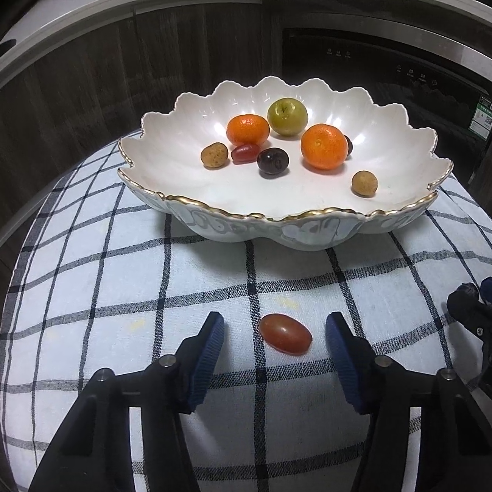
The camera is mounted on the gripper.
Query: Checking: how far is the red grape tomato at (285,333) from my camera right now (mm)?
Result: 115
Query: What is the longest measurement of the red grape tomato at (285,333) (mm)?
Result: 30
